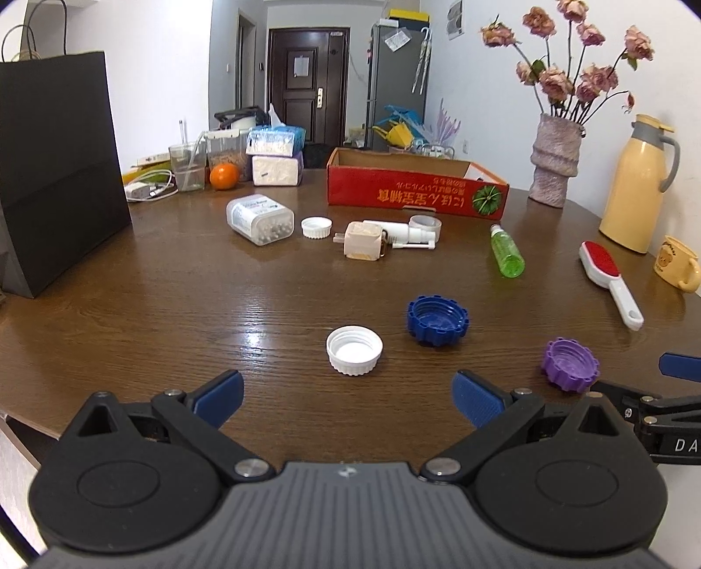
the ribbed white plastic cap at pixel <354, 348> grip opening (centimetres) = 4.0
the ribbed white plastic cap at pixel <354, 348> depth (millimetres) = 242
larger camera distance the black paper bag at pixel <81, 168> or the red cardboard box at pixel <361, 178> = red cardboard box
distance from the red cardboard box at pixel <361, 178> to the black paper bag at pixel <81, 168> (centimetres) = 45.7
